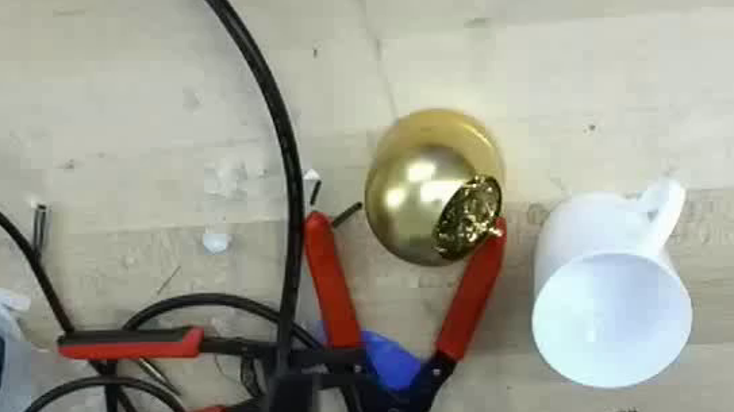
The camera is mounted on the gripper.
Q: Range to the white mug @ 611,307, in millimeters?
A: 458 mm
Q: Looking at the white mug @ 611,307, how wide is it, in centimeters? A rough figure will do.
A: 7 cm
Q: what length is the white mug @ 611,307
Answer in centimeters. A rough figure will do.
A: 10 cm
